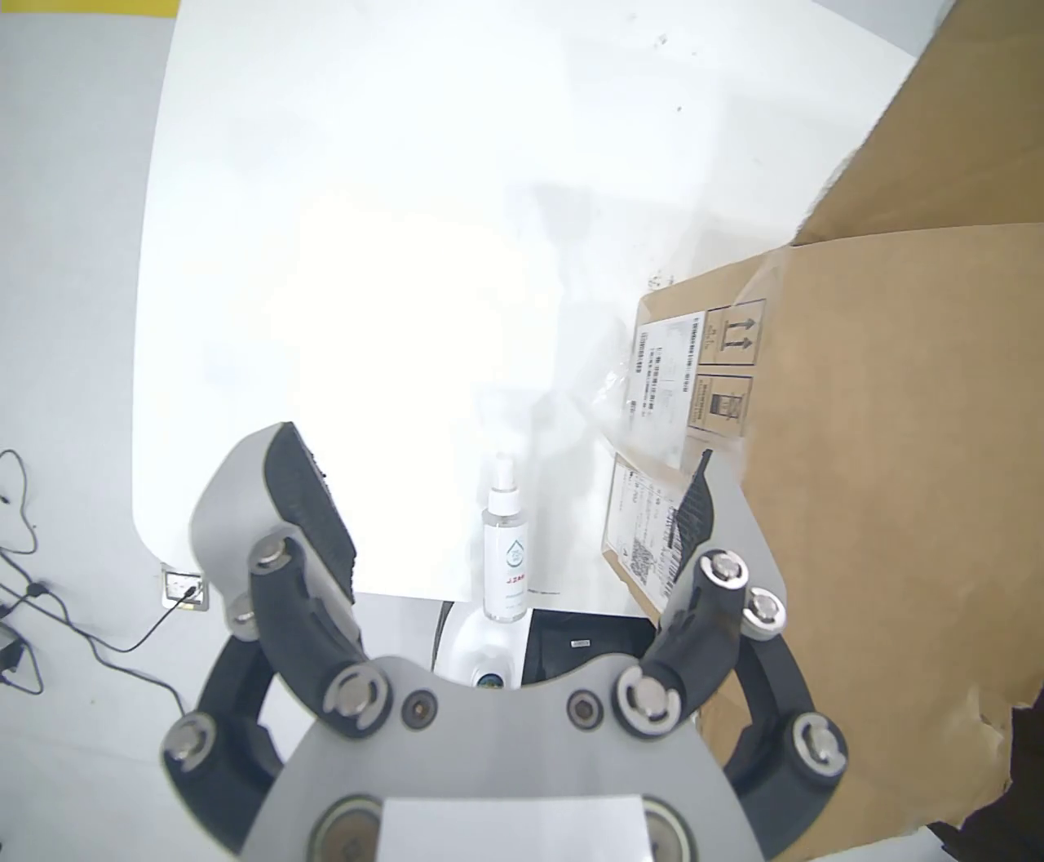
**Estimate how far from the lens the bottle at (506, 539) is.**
It's roughly 31.4 cm from the lens.

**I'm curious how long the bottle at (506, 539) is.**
Roughly 14.2 cm.

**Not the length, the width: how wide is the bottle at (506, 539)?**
About 3.5 cm, judging by the image.

